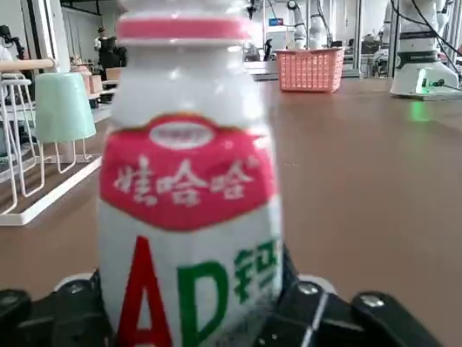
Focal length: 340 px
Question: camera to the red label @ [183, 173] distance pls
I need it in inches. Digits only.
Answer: 3

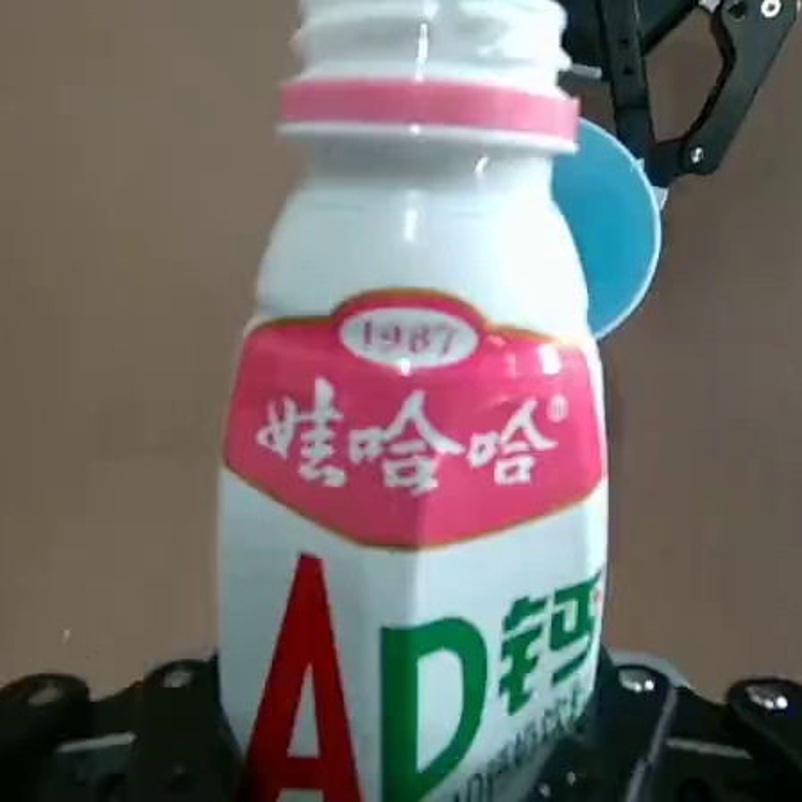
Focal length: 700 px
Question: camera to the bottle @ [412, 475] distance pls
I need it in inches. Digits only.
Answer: 3

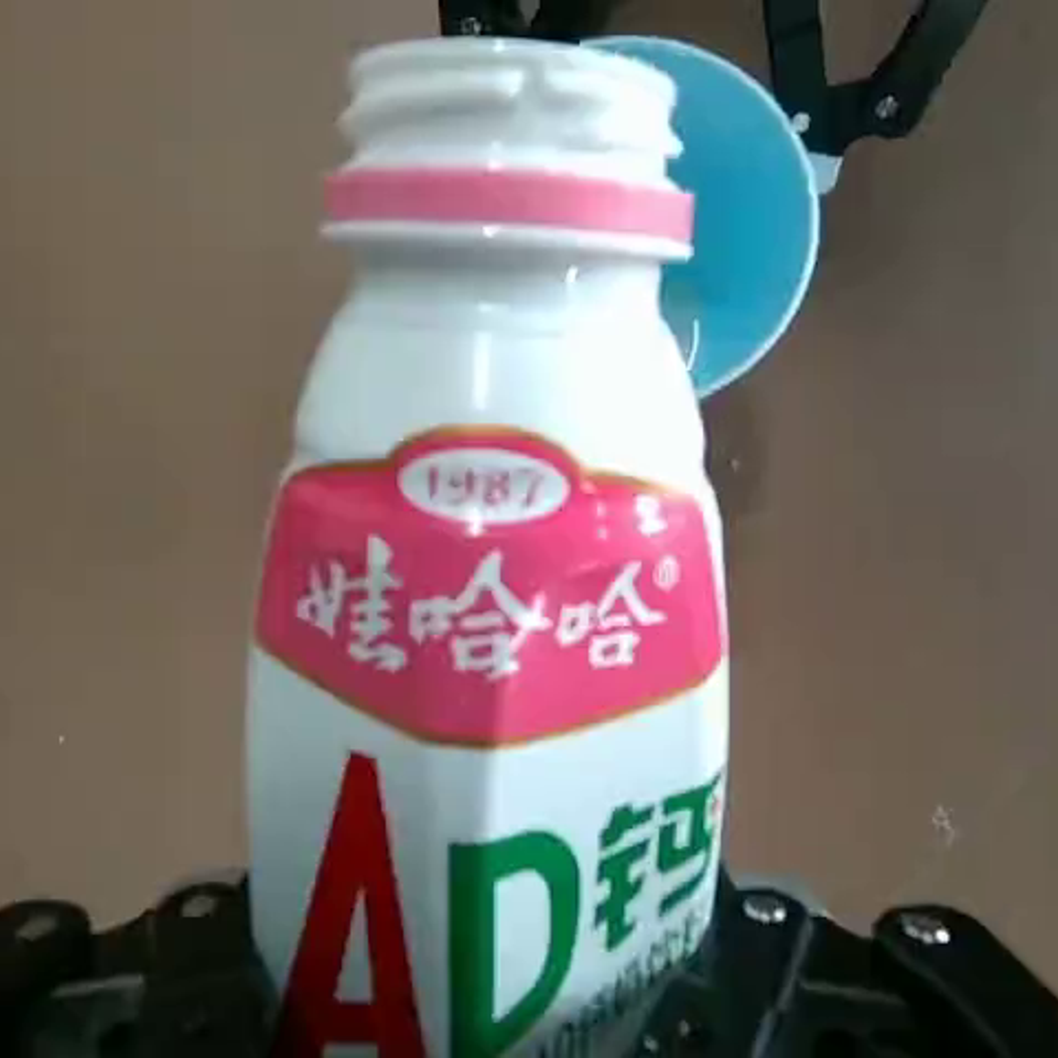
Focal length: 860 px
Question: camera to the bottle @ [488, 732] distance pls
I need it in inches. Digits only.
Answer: 3

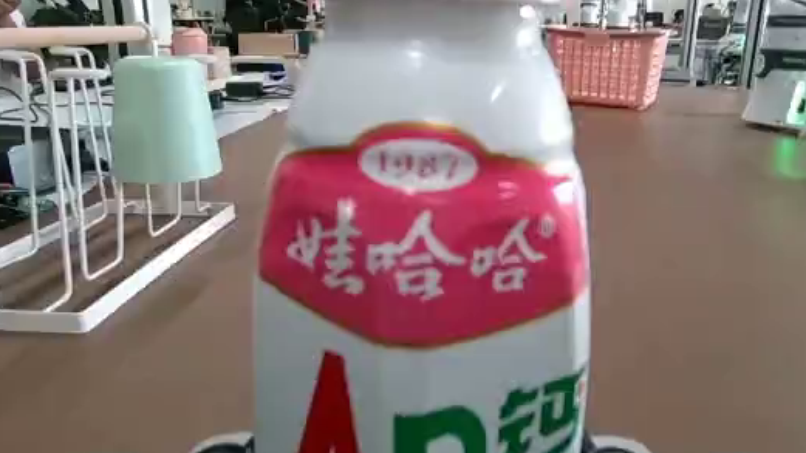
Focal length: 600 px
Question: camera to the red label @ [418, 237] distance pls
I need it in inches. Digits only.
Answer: 3

